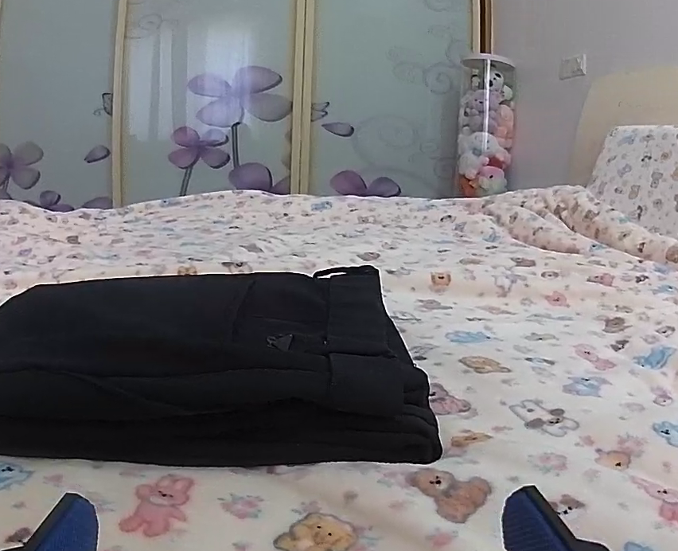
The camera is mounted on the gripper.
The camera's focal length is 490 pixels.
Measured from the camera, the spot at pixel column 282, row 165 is 2.23 meters away.
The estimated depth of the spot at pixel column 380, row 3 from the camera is 2.13 meters.
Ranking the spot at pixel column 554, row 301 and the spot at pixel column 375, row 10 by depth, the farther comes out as the spot at pixel column 375, row 10.
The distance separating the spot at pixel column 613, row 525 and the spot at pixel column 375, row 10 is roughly 2.41 meters.
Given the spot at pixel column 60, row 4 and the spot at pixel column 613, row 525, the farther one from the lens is the spot at pixel column 60, row 4.
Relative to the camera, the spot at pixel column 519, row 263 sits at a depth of 0.73 meters.
